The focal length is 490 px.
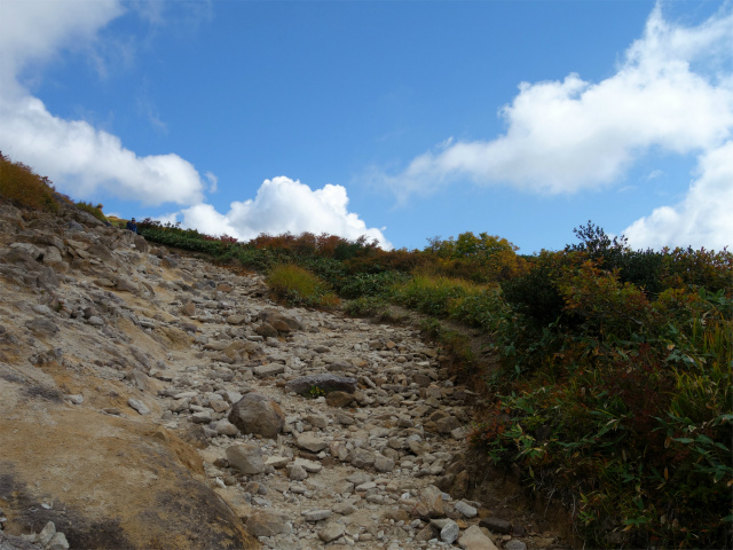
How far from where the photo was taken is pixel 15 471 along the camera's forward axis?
306 centimetres

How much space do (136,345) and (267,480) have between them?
3635 millimetres

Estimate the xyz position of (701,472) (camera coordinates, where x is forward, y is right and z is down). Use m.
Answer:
(3.15, 2.15, 1.27)

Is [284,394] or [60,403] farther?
[284,394]

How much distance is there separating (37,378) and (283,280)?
871 cm

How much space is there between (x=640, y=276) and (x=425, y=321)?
4.62 m

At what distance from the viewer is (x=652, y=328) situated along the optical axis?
15.2ft

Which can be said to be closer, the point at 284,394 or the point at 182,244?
the point at 284,394

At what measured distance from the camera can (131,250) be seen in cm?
1234

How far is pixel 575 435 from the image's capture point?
13.2 ft

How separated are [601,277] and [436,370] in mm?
3482

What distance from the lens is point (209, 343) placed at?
827 centimetres

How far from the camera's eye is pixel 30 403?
3863mm

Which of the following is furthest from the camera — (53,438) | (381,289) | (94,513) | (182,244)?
(182,244)

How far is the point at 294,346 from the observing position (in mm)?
8836

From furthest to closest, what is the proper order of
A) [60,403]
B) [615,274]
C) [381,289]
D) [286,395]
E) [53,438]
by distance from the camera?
[381,289], [286,395], [615,274], [60,403], [53,438]

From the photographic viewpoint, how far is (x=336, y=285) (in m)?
14.9

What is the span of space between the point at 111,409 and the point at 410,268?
1190 centimetres

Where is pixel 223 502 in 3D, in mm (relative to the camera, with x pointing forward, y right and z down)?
(3672, -1067, 1701)

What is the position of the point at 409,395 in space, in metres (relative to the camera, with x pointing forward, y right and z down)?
(7.02, 0.61, 1.73)

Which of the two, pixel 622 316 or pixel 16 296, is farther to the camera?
pixel 16 296

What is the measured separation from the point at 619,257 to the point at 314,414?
15.0ft

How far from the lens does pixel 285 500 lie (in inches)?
166
